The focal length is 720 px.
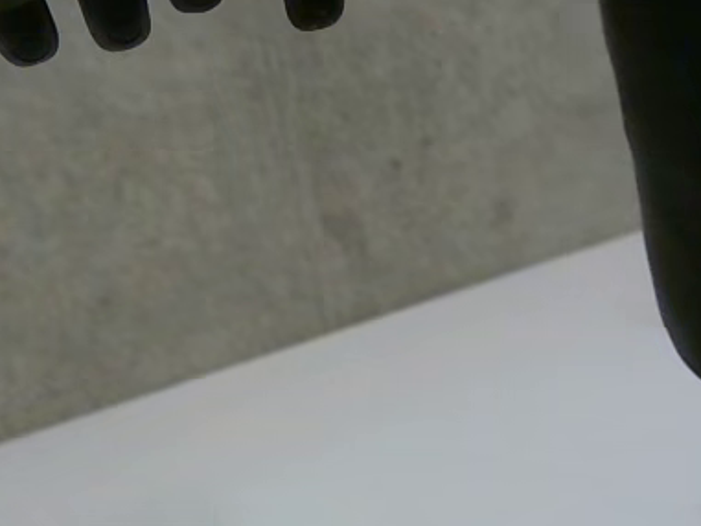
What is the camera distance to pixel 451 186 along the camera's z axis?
2.485 ft

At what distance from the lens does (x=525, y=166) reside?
0.783 metres

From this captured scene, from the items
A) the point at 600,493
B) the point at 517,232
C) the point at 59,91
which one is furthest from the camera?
the point at 517,232

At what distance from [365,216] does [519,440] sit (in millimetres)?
298

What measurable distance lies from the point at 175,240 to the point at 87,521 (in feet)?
0.848

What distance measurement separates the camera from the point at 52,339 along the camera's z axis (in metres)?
0.651

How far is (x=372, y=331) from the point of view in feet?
2.403

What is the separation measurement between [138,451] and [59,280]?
6.72 inches

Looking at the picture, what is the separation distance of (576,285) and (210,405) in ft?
1.250

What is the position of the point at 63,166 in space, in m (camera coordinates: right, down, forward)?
(-0.250, -0.084, 0.620)

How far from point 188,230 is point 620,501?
16.85 inches

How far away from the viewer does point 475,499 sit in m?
0.462

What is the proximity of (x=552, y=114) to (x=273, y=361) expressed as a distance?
15.60 inches

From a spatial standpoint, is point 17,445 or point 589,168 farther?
point 589,168

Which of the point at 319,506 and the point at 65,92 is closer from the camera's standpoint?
the point at 319,506

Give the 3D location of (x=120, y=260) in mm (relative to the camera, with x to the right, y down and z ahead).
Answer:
(-211, -3, 657)

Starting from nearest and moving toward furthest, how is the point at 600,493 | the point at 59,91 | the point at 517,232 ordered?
the point at 600,493
the point at 59,91
the point at 517,232

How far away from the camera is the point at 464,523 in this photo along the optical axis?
444 mm

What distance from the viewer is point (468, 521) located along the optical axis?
446mm

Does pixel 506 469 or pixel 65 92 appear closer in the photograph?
pixel 506 469

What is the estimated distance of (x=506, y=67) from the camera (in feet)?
2.451

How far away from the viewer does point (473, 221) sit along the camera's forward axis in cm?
77.7

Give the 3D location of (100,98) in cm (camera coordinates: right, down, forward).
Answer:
(-21.7, -14.3, 61.7)
